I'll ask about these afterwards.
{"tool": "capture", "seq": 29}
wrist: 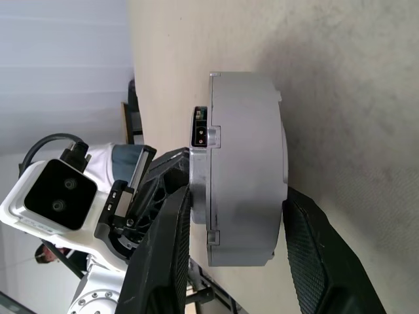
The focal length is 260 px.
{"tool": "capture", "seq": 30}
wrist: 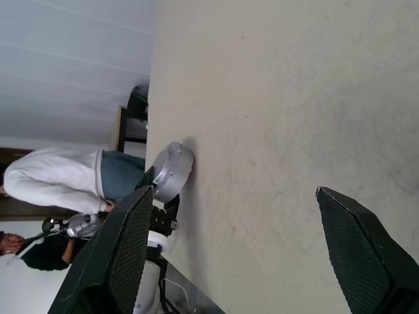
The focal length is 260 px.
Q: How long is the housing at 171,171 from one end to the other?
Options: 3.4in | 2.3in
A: 3.4in
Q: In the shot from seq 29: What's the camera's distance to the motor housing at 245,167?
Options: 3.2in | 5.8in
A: 3.2in
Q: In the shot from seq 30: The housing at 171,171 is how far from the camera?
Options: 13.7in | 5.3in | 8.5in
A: 13.7in
